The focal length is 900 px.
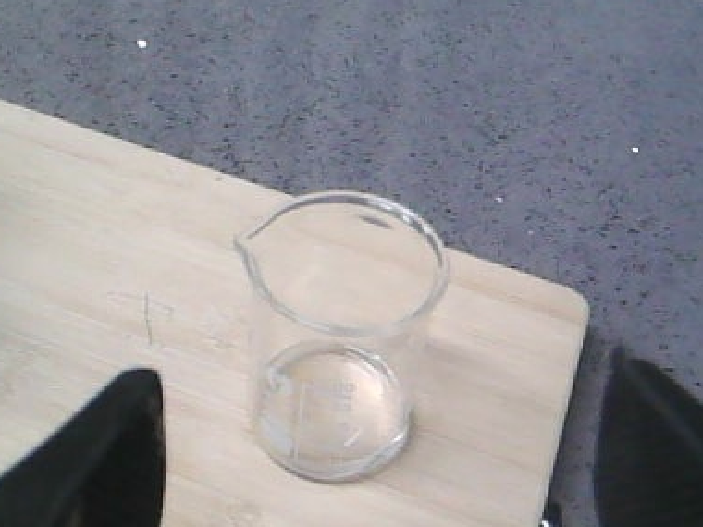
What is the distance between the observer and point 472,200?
367 millimetres

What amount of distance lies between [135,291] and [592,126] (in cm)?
23.3

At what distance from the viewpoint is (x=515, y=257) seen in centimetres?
34.4

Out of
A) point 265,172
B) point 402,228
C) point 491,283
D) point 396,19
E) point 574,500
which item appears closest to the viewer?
point 402,228

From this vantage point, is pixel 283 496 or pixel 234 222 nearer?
pixel 283 496

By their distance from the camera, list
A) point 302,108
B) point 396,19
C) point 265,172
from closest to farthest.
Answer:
point 265,172 → point 302,108 → point 396,19

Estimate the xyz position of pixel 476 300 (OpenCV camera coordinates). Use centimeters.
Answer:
(4.1, 1.2, 29.9)

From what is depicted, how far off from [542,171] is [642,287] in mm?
74

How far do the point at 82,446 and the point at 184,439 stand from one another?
15.9 cm

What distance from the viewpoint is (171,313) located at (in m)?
0.28

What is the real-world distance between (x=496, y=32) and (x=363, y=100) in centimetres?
10.8

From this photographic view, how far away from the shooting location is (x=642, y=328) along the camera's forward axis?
1.058ft

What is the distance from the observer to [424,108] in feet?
1.36

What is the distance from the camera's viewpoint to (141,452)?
0.10 metres

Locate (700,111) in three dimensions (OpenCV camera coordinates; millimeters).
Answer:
(172, -75, 437)

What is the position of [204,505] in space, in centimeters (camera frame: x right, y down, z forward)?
(-3.6, 6.0, 23.5)

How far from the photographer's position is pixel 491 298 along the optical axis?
301mm

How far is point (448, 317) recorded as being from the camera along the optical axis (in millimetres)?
292

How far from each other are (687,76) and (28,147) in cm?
32.5

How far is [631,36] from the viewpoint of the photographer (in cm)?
49.0

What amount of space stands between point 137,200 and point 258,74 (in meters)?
0.12

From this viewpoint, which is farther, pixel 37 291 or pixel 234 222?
pixel 234 222

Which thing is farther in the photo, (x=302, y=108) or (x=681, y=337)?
(x=302, y=108)
